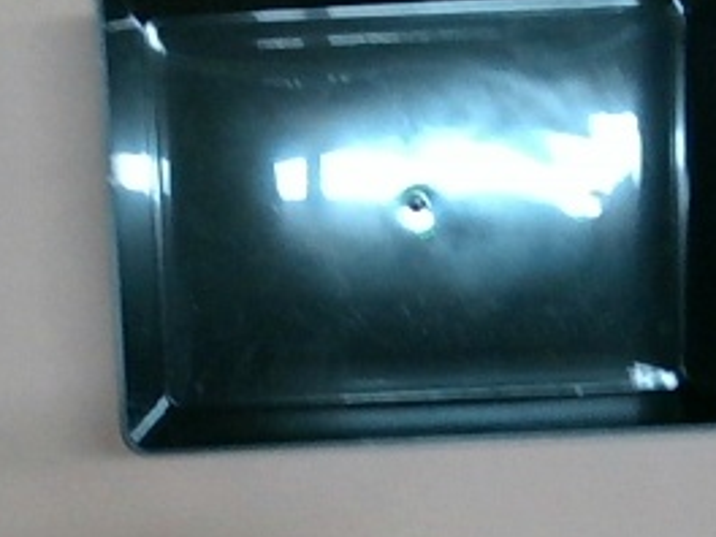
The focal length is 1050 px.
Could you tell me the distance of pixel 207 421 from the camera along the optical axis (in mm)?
596

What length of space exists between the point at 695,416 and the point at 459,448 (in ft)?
0.43

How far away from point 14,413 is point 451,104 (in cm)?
30.8

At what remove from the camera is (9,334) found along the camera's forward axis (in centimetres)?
59.7

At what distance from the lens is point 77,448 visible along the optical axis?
0.60 meters

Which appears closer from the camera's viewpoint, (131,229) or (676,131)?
(131,229)

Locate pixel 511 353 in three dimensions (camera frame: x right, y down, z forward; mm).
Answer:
(88, 51, 614)

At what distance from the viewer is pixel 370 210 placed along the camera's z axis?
2.000 ft

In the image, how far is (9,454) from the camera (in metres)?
0.60

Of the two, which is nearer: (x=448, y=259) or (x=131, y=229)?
(x=131, y=229)

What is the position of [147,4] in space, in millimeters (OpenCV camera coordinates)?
(-114, -140, 576)

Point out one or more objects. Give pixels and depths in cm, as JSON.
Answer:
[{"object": "black box", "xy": [492, 288], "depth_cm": 61.4}]

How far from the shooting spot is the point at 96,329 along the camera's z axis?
23.62 inches

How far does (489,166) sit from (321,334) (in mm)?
135

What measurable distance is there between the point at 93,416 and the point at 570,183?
30.5 cm

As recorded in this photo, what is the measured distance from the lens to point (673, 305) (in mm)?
620

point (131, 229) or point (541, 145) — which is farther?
point (541, 145)

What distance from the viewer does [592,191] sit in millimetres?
618
